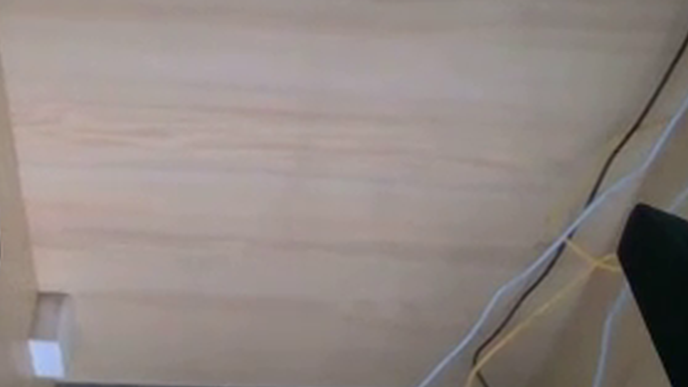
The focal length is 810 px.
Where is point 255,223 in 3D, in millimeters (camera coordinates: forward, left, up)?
(989, 107, -37)

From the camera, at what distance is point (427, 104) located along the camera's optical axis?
904mm

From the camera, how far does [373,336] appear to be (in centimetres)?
115.8

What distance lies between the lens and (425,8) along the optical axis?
0.829 m

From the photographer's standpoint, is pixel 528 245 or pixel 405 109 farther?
pixel 528 245

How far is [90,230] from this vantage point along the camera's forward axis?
3.169 feet

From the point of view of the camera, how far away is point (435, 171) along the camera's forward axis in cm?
96.7

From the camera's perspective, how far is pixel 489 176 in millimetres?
981

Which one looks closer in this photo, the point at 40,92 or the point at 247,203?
the point at 40,92

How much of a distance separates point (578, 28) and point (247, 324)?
0.553 metres

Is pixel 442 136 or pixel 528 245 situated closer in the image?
pixel 442 136

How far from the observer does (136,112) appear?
865mm

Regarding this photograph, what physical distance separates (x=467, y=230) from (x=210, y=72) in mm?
382

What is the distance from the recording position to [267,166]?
0.936 metres

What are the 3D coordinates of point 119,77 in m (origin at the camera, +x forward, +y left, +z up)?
(0.835, 0.228, 0.117)

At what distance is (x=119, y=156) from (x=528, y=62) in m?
0.444

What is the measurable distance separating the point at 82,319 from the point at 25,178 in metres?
0.249

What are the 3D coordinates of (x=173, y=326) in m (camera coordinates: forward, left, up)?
(1.098, 0.231, -0.182)

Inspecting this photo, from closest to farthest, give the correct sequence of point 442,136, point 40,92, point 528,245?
point 40,92, point 442,136, point 528,245

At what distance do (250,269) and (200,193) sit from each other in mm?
142

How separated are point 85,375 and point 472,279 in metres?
0.562

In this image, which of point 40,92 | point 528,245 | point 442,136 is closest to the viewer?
point 40,92

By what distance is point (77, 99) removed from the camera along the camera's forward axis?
33.34 inches
